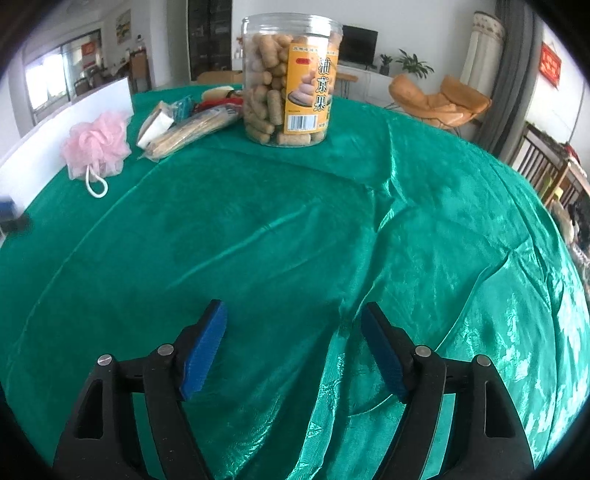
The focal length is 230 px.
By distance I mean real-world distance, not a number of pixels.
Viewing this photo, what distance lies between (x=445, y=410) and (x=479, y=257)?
0.14m

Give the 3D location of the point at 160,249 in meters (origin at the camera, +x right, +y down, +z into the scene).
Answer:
(-0.096, 0.004, 0.146)

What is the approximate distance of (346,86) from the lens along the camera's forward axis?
84.79 inches

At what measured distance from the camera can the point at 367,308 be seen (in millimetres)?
104

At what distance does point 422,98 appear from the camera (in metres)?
1.46

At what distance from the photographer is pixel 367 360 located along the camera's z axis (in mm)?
107

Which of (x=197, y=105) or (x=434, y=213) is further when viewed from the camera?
(x=197, y=105)

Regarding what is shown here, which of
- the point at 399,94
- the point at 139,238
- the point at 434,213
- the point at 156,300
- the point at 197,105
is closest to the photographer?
the point at 156,300

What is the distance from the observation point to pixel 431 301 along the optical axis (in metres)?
0.13

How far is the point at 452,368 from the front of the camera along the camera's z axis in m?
0.06

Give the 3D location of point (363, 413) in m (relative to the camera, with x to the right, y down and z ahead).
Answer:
(0.036, 0.086, 0.088)

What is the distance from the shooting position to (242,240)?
156 mm

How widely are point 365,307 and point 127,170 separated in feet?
0.95

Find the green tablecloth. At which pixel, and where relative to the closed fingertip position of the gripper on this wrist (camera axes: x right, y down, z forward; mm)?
[280,236], offset (-9, -42, 30)

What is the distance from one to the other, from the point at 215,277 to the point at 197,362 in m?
0.07

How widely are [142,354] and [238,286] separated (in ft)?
0.24

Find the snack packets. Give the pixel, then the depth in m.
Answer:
(184, 129), 0.220 m

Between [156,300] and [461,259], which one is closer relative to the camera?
[156,300]

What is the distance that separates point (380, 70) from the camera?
6.460 ft
